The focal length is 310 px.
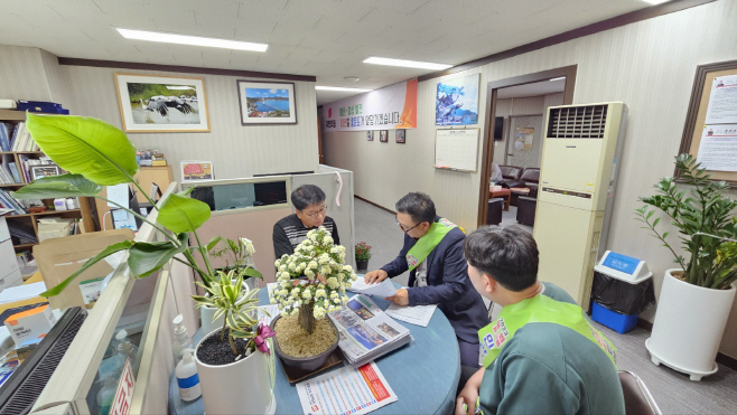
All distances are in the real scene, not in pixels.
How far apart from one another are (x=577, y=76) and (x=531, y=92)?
4037 mm

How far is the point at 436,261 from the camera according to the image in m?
1.68

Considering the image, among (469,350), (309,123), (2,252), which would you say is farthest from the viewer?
(309,123)

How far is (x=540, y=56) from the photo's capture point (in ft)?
10.4

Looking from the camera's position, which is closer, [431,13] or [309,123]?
[431,13]

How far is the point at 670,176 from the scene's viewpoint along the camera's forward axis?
2291 mm

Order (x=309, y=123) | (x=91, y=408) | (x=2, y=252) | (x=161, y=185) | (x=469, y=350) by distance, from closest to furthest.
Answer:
(x=91, y=408) < (x=469, y=350) < (x=2, y=252) < (x=161, y=185) < (x=309, y=123)

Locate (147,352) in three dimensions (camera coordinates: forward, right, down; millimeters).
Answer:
(753, -546, 359)

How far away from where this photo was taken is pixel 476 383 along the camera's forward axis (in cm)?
122

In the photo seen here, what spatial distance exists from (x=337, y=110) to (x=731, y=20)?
7.25 m

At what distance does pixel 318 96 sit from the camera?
7434 millimetres

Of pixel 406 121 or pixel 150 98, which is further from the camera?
pixel 406 121

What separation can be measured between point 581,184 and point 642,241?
645mm

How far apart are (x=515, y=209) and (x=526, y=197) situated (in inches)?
45.0

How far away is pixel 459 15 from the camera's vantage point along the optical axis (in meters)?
2.44

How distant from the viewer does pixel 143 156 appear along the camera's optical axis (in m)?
3.94

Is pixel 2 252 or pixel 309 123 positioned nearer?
pixel 2 252

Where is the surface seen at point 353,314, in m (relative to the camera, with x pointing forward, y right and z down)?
(1.35, -0.07, 0.47)

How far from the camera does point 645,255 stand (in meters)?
2.47

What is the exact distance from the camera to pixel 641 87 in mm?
2398

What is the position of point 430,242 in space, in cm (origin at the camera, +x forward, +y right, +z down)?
(170, 35, 19)

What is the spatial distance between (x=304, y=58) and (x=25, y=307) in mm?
3392

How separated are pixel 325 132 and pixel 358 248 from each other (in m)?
7.01
